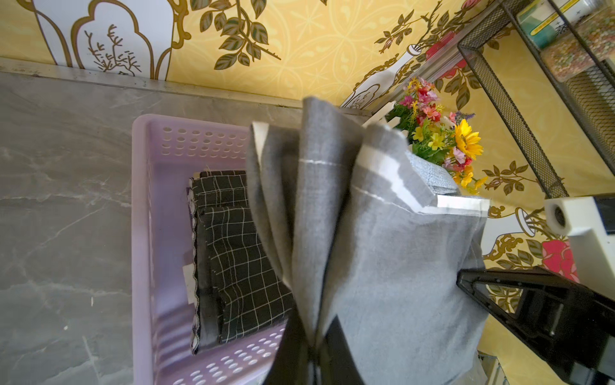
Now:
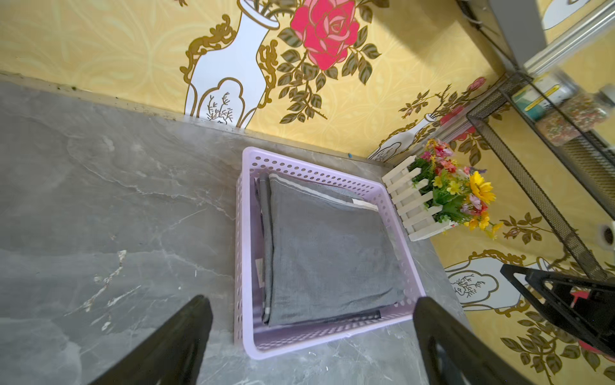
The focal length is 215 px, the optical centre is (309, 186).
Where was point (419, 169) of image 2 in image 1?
[398, 119]
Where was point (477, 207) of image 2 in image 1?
[461, 161]
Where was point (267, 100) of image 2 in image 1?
[184, 35]
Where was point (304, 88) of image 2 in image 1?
[235, 12]
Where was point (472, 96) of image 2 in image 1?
[467, 17]
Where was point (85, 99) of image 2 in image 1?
out of view
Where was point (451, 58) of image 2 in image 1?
out of view
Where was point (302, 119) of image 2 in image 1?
[245, 62]
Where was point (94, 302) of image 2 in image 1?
out of view
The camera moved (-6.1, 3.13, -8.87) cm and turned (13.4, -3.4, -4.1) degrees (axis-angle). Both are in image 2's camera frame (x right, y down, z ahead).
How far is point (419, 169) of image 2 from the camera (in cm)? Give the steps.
Match in image 1: (398, 119)
Lens distortion: small
With the camera's turn undone = (398, 119) rotated by (-13.4, 3.4, 4.1) degrees = (412, 177)
Disparity in y = 177 - 169 = 8 px, too small to triangulate
Depth ≈ 59.9 cm
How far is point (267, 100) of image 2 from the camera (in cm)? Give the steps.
Match in image 1: (184, 35)
Lens distortion: small, but non-square pixels can throw off triangulation
Depth ≈ 44.6 cm
